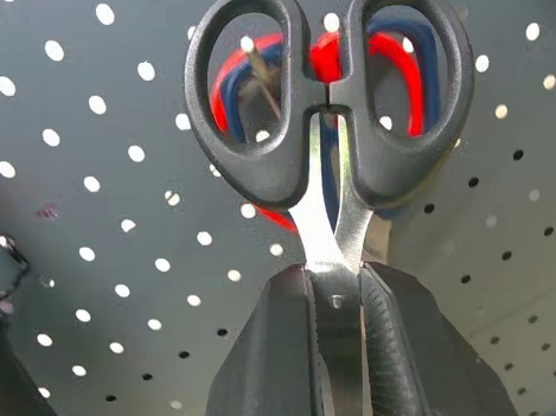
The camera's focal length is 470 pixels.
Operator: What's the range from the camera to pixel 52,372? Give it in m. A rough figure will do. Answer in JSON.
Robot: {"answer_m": 0.23}
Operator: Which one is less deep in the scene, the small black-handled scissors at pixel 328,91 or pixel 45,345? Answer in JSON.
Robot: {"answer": "small black-handled scissors at pixel 328,91"}
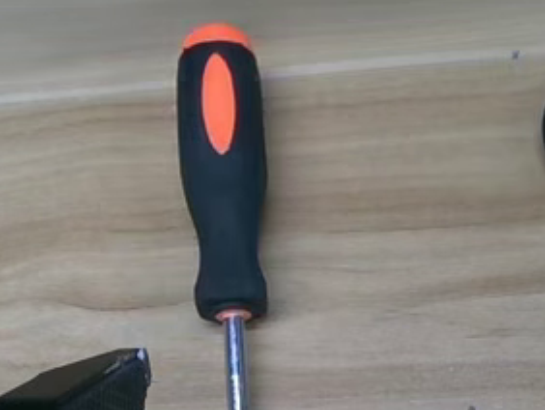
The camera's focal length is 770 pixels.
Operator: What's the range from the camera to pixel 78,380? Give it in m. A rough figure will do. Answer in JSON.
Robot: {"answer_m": 0.09}
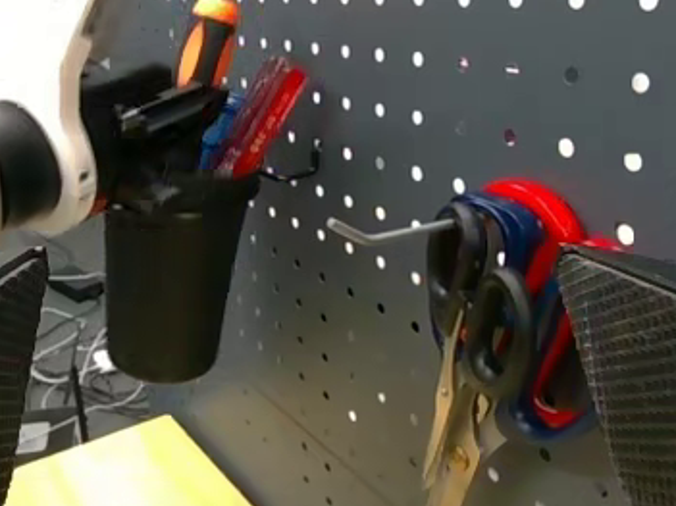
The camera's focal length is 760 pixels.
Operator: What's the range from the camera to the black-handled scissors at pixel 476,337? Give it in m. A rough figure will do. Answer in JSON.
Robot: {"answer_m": 0.26}
